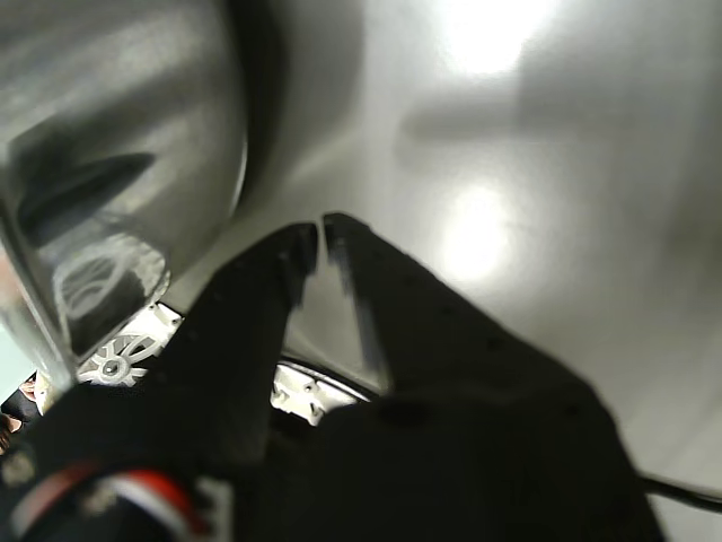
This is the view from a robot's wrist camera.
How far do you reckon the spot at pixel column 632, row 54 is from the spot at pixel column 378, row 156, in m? approx. 0.082 m
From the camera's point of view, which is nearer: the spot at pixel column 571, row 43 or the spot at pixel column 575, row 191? the spot at pixel column 571, row 43
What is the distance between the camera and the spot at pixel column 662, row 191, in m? approx. 0.098 m
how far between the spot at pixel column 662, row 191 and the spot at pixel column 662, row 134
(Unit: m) approx. 0.015 m
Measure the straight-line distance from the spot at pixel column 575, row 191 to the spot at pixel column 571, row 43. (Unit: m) approx. 0.040 m
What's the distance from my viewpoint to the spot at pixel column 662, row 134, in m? approx. 0.090 m
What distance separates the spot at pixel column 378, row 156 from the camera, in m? approx. 0.143 m
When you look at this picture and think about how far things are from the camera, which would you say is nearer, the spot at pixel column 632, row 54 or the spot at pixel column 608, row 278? the spot at pixel column 632, row 54
